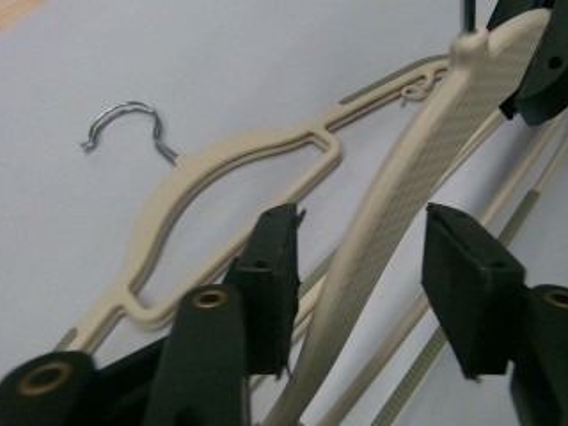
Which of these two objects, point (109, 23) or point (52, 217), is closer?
point (52, 217)

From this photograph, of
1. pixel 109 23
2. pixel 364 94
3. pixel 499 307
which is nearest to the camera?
pixel 499 307

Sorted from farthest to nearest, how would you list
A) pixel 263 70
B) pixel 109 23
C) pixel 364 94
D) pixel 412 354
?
pixel 109 23, pixel 263 70, pixel 364 94, pixel 412 354

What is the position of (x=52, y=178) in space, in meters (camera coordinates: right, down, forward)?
(-0.151, -0.023, 0.267)

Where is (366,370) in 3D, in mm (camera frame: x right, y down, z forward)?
(40, 75, 180)

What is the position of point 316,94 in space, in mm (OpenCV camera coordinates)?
(24, -85, 275)

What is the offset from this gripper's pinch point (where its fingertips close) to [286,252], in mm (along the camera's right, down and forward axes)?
(-20, 1, -26)

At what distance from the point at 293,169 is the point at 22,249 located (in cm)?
16.8

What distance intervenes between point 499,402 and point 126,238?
215 mm

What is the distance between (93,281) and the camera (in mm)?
226

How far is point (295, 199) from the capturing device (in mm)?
232

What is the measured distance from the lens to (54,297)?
0.224 metres

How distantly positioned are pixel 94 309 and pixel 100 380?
6.48 inches

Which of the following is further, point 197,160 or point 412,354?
point 197,160

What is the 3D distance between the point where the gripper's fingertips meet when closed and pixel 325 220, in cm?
11.3

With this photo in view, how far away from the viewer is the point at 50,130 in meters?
0.290

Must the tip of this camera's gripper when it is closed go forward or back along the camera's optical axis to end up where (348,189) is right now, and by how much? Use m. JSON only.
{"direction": "forward", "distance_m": 0.121}

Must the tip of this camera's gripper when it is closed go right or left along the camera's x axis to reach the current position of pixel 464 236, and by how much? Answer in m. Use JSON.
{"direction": "right", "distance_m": 0.019}

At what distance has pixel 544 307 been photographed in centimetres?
6.3

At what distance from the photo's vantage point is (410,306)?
192mm

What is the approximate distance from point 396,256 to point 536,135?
0.129m

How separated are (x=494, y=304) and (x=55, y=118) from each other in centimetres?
31.7

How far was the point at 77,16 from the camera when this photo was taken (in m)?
0.356

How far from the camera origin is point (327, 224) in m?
0.223

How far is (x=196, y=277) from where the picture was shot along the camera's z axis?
0.698 feet

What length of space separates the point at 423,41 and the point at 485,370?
28.0cm
